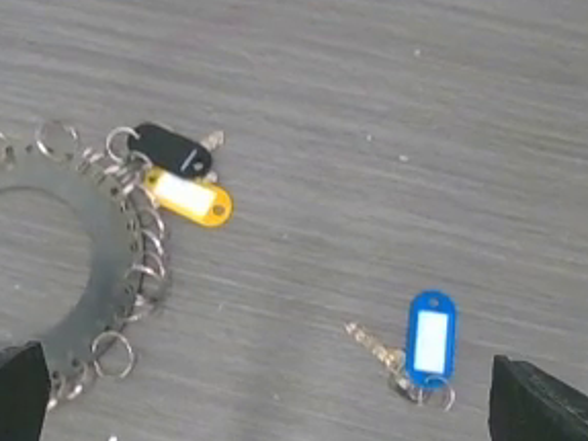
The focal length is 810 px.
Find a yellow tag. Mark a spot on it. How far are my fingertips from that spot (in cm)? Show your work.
Where the fingertips would meet: at (262, 377), depth ≈ 14.9 cm
Yellow tag: at (203, 204), depth ≈ 41.3 cm
Forward = object depth - fingertip depth = 41.3 - 14.9 = 26.4 cm
Right of the fingertips ≈ -3.5 cm
Down from the fingertips ≈ -5.7 cm
Distance = √(forward² + right² + down²) = √(26.4² + (-3.5)² + (-5.7)²) = 27.2 cm
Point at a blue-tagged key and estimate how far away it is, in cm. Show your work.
Pixel: (431, 331)
Edges: (427, 388), (435, 292)
Size in pixels = √((435 - 427)² + (388 - 292)²) = 96 px
True size ≈ 4.7 cm
Distance = focal length × true size / size in pixels = 810 × 4.7 / 96 = 39.7 cm
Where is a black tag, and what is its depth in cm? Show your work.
Pixel: (166, 148)
Edges: (138, 137), (209, 169)
Size in pixels = √((209 - 138)² + (169 - 137)²) = 78 px
True size ≈ 4.2 cm
Distance = focal length × true size / size in pixels = 810 × 4.2 / 78 = 43.6 cm
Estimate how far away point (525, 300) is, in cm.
39.3
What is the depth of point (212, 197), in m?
0.415
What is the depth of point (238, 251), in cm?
40.9
